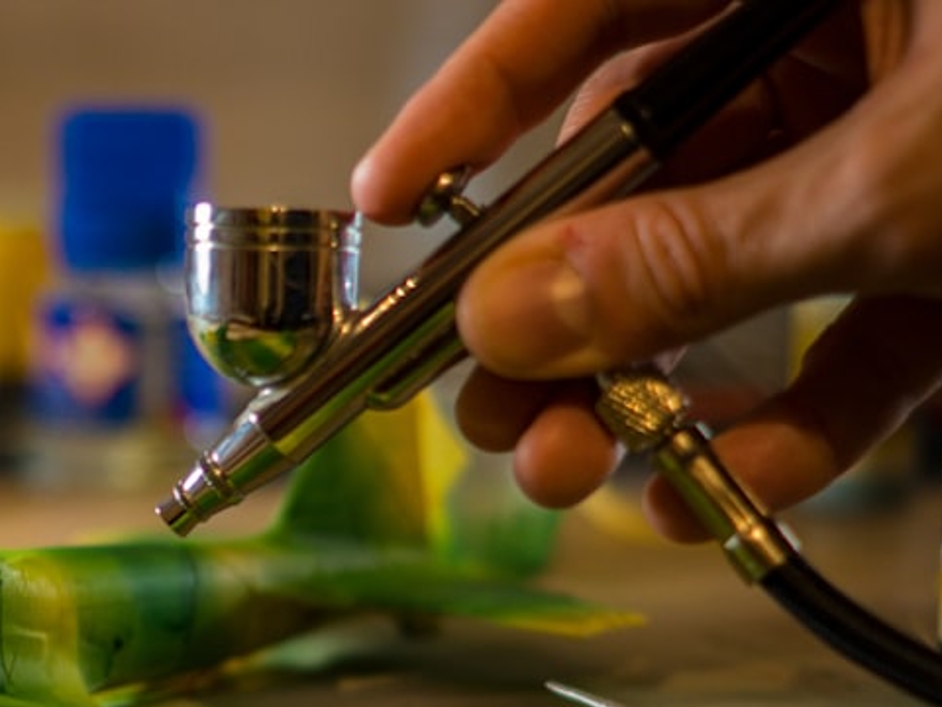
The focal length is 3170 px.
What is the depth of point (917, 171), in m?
0.400
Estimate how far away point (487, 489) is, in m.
0.556
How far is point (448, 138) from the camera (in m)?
0.453
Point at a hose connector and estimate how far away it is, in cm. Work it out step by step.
Pixel: (691, 468)
Edge pixels: (609, 372), (776, 568)
Span in the image = sqrt((776 - 609)**2 + (568 - 372)**2) = 257 px
Real span ~ 3.5 cm
Distance = focal length * real span / span in the image = 3170 * 3.5 / 257 = 43.2 cm
